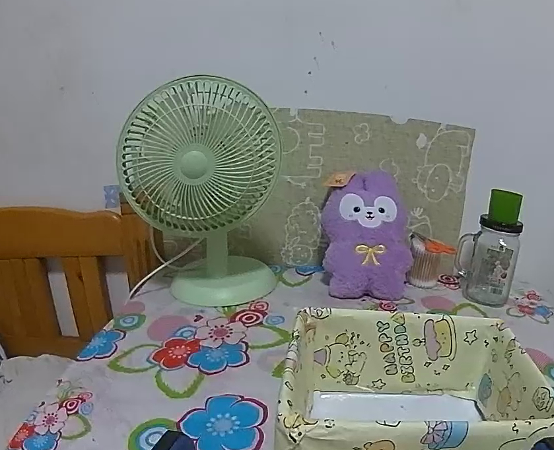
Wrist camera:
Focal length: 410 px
Query: What distance separates pixel (103, 176) from the camera? Round it.
Result: 75 cm
Query: Does pixel (364, 338) lie farther from the camera than pixel (498, 163)?
Result: Nope
Query: Please tell me the depth of pixel (228, 99) as seen from the camera. Round it.
Result: 49 cm
Query: Tell me if pixel (527, 336) is nearer to the camera than 63 cm.
Result: Yep
Query: Looking at this photo, what's the depth of pixel (402, 445)? Round it.
Result: 20 cm
Query: Depth reading at pixel (550, 392)? Round it.
Result: 22 cm
Query: Give the 3D distance separating pixel (527, 336) and pixel (550, 392). Round it.
Result: 31 cm
